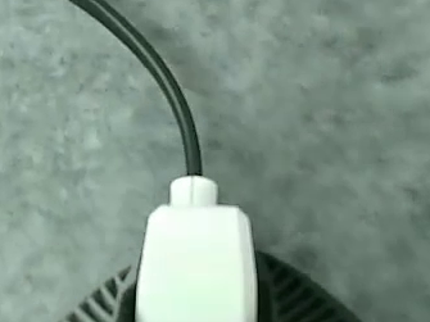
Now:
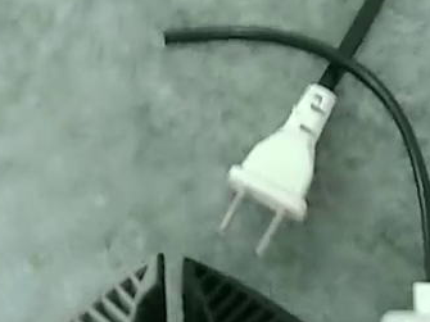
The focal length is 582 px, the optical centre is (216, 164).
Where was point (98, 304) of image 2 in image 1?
on the gripper
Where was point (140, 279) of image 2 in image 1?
on the gripper
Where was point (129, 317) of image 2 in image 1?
on the gripper
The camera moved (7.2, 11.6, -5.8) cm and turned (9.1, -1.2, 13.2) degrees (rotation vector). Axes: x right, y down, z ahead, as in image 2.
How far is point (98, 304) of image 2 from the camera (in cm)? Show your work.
In image 1: it moves with the camera, so can't triangulate
Depth by eye ≈ 10.7 cm
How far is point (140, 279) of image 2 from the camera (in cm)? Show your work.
In image 1: it moves with the camera, so can't triangulate
Depth by eye ≈ 11.5 cm
